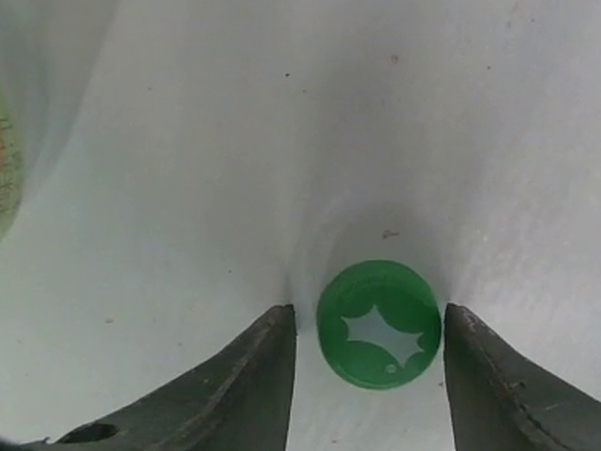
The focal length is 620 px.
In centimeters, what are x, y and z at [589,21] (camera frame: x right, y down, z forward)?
(6.8, -4.8, 14.0)

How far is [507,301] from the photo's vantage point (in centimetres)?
15.3

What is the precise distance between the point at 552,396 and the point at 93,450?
0.062 meters

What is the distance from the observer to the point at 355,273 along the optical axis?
145mm

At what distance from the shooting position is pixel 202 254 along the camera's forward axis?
15.4 centimetres

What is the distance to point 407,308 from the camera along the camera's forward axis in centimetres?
13.8

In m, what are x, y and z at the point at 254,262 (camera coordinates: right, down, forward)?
(-0.011, 0.009, 0.154)

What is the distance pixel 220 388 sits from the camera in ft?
0.313

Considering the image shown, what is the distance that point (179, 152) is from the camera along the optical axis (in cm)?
14.9

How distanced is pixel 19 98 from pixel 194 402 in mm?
91

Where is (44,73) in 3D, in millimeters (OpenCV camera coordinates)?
(-57, -34, 147)

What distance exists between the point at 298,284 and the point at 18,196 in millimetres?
67

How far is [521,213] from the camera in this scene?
0.488ft

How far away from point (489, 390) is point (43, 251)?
112mm

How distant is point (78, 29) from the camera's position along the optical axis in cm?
14.5

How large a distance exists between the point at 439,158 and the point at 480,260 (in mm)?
28

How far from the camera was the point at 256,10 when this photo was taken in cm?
14.3

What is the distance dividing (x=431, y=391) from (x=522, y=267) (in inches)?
1.60
